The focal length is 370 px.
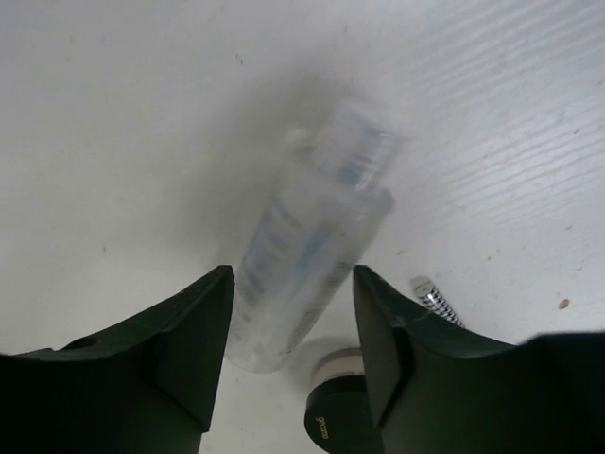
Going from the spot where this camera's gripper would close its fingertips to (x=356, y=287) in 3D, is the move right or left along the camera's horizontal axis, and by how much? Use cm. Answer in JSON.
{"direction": "right", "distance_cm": 2.6}

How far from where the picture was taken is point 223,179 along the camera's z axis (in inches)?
6.22

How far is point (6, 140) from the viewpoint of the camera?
0.165 m

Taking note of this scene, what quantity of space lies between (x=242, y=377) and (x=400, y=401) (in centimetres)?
16.5

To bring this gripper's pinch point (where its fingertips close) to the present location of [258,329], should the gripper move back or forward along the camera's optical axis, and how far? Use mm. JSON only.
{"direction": "forward", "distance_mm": 46}

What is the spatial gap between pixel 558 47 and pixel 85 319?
261mm

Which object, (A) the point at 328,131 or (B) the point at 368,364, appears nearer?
(B) the point at 368,364

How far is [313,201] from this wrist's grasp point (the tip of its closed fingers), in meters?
0.031

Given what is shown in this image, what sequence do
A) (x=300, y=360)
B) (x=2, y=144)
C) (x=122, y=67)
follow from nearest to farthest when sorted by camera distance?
(x=122, y=67)
(x=2, y=144)
(x=300, y=360)

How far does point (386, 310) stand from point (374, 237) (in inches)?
2.75

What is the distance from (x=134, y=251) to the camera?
186mm

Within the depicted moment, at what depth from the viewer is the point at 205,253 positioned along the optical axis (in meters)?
0.180

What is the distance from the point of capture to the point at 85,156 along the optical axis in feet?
0.535

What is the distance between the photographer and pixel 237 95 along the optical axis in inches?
5.48

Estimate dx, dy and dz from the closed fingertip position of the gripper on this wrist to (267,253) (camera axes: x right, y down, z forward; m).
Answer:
(-0.012, -0.007, 0.023)

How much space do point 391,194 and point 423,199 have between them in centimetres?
1.3

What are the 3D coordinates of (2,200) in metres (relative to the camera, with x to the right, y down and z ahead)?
(-0.152, -0.016, 0.183)

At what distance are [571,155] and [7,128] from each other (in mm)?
230

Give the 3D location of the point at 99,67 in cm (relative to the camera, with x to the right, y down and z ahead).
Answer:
(-8.0, -6.4, 14.2)

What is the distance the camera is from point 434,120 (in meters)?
0.133

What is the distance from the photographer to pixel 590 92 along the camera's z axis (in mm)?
121

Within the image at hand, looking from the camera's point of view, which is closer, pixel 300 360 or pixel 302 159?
pixel 302 159

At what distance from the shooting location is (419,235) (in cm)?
15.8

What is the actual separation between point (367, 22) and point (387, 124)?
0.035 m

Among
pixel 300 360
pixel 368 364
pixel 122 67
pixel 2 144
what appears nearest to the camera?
pixel 368 364

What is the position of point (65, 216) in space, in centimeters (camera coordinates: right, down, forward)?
(-11.9, -0.8, 18.2)

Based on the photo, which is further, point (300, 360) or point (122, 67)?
point (300, 360)
